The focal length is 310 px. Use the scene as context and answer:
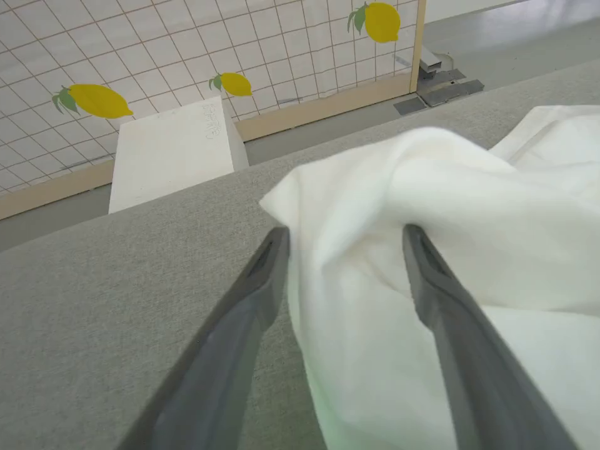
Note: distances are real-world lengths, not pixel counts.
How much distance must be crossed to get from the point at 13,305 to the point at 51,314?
0.04 m

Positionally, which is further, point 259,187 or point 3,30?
point 3,30

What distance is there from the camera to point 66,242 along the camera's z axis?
0.24 metres

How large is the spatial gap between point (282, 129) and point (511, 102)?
2.006 feet

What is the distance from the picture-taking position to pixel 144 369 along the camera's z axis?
173 mm

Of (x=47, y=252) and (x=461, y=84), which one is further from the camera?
(x=461, y=84)

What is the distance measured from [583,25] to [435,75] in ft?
1.74

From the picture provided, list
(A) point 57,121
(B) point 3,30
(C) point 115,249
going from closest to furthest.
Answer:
(C) point 115,249
(B) point 3,30
(A) point 57,121

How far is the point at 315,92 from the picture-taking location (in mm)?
717

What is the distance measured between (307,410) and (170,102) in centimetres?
68.3

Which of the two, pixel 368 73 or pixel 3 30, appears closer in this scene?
pixel 3 30

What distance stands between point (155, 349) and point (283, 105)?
0.66 metres

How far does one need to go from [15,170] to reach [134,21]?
0.44 m

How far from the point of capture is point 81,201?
0.81 m

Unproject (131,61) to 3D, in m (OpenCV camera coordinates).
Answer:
(-0.309, -0.302, 0.583)

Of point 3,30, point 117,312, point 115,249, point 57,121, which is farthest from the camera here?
point 57,121

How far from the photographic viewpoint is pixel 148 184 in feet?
1.88

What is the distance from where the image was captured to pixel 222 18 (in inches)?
21.87

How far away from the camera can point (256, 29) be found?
582 mm

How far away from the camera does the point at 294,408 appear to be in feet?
0.48

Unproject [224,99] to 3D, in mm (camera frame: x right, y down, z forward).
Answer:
(-163, -278, 685)

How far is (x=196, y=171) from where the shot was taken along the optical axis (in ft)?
1.85

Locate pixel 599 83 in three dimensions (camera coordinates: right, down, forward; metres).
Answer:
(0.254, -0.121, 0.221)
